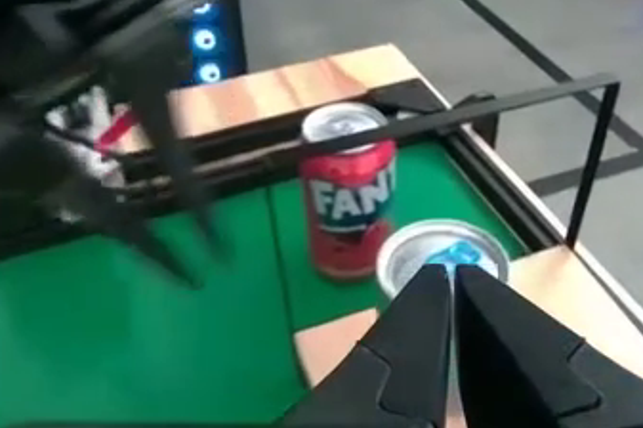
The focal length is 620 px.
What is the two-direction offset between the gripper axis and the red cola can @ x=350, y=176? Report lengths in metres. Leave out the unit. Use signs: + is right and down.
-0.044, 0.073

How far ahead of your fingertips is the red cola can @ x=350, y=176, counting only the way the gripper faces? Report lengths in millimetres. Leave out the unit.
279

